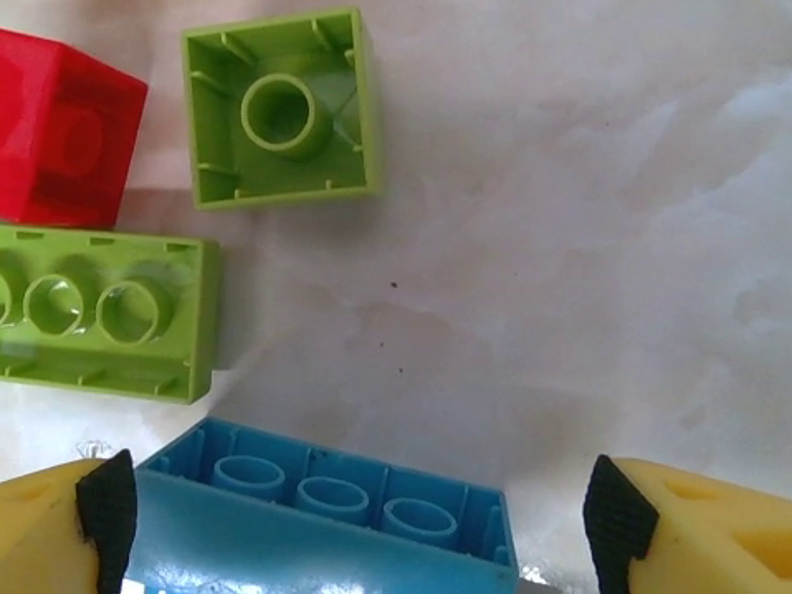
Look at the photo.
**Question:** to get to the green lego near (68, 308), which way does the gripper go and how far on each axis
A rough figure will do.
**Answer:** 6cm to the left; 0cm up; 5cm forward.

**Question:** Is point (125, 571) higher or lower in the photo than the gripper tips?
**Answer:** Lower.

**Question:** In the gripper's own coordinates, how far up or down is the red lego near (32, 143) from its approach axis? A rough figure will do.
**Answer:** 4cm up.

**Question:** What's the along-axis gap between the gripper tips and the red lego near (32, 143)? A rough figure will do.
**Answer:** 4cm.

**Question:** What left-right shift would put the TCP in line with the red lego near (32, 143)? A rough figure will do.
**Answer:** 5cm to the left.

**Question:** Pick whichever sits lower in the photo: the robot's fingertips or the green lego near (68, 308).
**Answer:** The robot's fingertips.

